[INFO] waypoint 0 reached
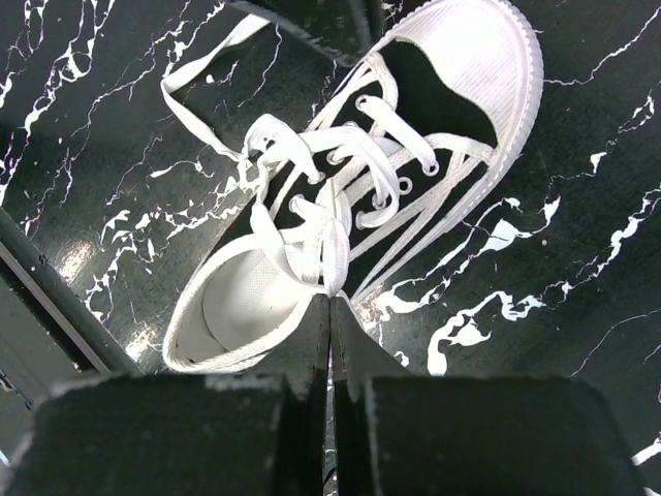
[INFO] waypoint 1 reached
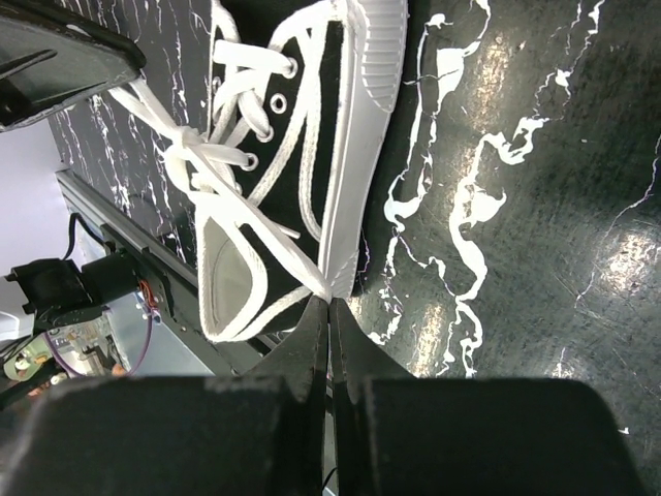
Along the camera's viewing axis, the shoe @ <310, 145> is 18 centimeters out.
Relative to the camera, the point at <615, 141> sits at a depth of 14 centimeters.
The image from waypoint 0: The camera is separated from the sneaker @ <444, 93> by 20 centimeters.
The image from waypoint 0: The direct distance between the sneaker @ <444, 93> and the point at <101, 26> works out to 25 centimeters.
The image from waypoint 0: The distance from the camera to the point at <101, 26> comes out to 28 centimeters.
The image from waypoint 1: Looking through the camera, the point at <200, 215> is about 21 centimeters away.
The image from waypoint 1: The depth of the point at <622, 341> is 17 centimeters.
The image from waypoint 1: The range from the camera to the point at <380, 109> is 19 centimeters.
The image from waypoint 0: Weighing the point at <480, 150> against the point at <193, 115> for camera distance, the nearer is the point at <480, 150>.
